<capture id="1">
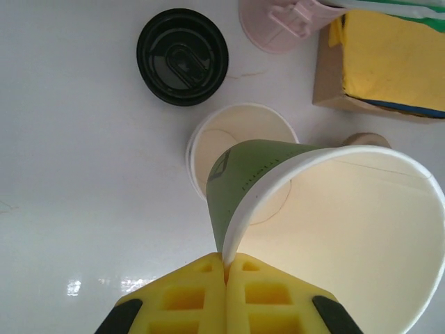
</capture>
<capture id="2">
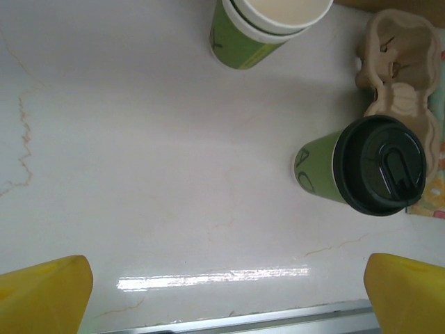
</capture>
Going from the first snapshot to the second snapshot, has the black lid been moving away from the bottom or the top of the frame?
the top
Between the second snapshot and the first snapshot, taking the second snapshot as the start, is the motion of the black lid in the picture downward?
no
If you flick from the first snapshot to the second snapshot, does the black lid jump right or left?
right
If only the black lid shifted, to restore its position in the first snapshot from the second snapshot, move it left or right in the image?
left
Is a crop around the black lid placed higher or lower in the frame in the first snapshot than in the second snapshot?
higher
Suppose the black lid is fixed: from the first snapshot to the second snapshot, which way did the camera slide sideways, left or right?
left
